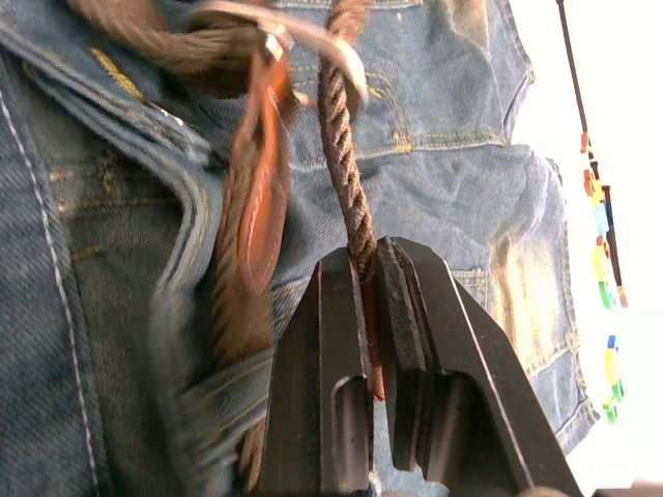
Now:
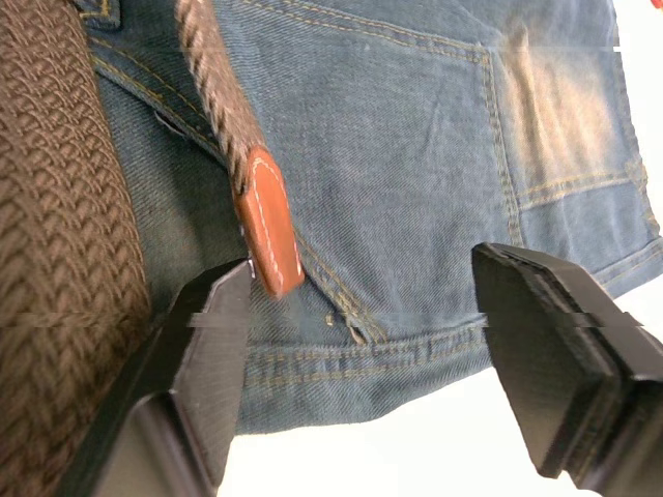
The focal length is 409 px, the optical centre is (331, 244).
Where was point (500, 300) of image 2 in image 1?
on the gripper
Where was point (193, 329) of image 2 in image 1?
on the gripper
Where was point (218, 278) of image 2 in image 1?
on the gripper
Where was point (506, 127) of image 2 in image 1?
hidden
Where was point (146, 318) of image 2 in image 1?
on the gripper
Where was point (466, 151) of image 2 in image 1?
hidden
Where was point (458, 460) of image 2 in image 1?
out of view
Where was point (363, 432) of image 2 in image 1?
out of view
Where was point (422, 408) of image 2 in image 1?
out of view
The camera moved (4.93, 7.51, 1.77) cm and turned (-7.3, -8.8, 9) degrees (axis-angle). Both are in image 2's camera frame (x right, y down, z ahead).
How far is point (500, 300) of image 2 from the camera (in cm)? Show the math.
In image 1: it moves with the camera, so can't triangulate
Depth ≈ 8.6 cm
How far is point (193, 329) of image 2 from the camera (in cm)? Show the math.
In image 1: it moves with the camera, so can't triangulate
Depth ≈ 6.7 cm
